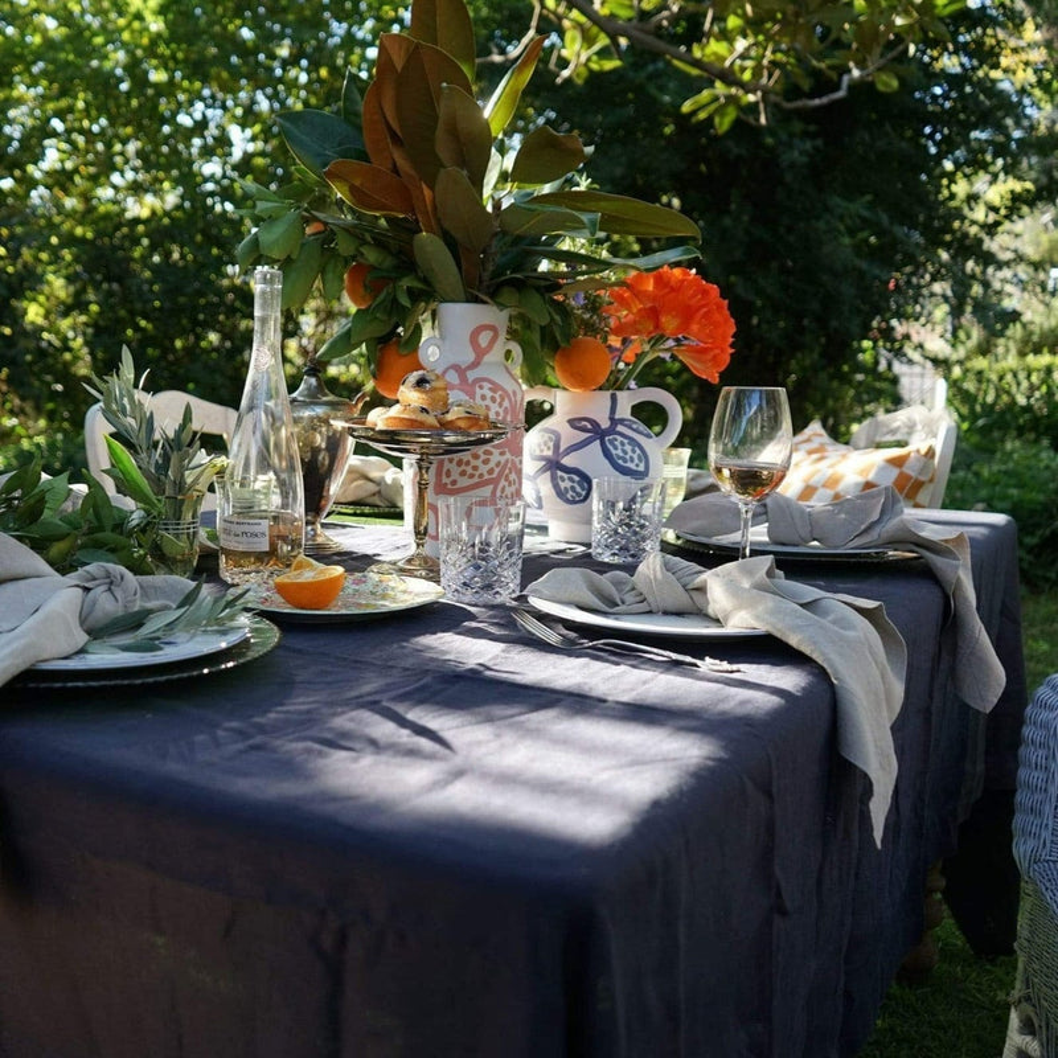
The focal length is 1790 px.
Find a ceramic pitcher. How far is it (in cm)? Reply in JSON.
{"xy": [486, 385], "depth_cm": 190.6}
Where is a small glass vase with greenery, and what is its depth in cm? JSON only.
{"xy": [155, 470], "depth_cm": 164.0}
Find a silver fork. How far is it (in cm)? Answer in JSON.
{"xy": [609, 644], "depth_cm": 151.2}
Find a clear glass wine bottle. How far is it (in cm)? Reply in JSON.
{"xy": [262, 458], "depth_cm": 176.6}
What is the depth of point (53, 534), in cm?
156.4
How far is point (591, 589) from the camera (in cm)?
162.2
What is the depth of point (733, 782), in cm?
124.5
